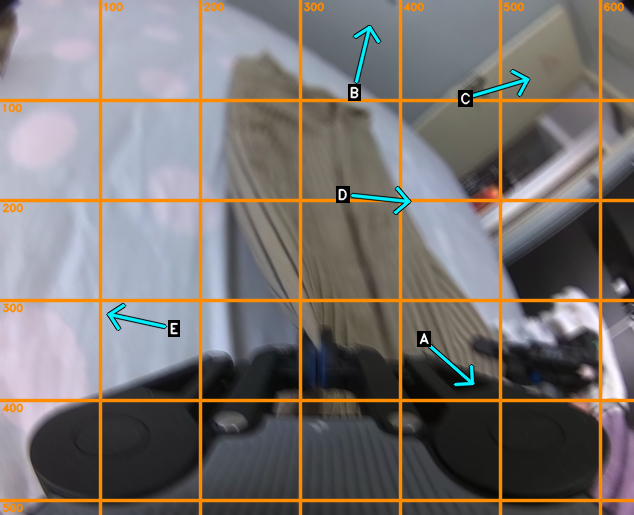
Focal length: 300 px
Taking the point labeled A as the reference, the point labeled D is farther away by fifty-one centimetres.
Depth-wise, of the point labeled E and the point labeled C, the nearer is the point labeled E.
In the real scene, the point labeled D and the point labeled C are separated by two hundred five centimetres, point to point.
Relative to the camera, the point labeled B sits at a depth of one hundred thirty-three centimetres.
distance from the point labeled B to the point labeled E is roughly one hundred ninety-three centimetres
